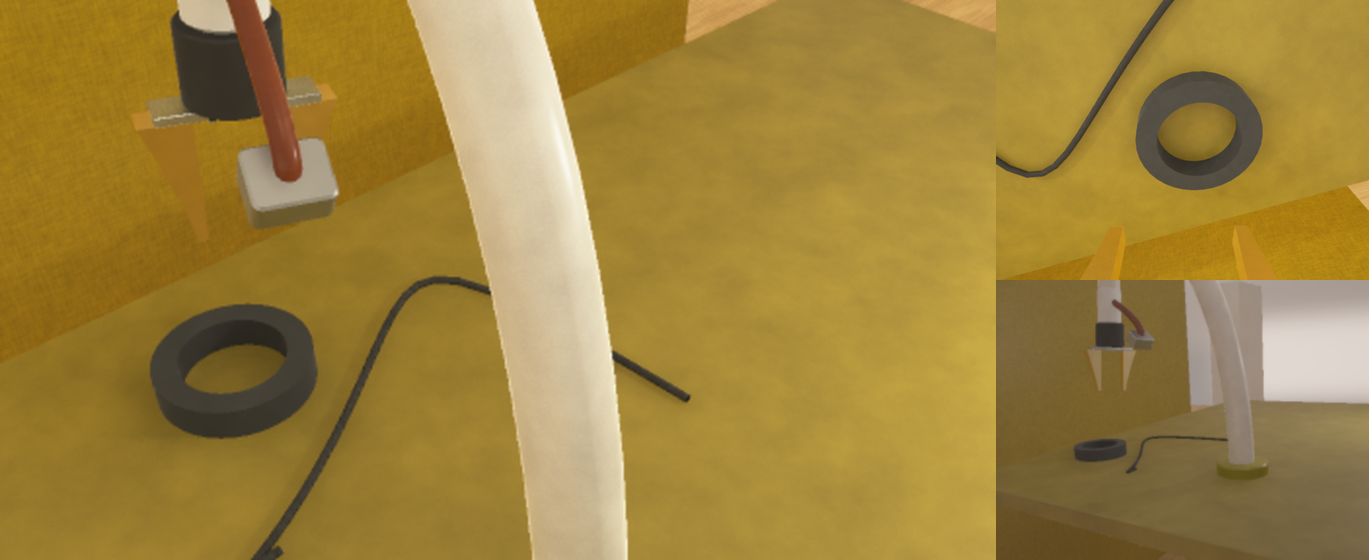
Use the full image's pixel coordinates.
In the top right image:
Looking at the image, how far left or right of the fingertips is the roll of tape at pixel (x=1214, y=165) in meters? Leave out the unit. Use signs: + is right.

0.034

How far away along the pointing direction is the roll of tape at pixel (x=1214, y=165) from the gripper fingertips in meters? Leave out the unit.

0.127

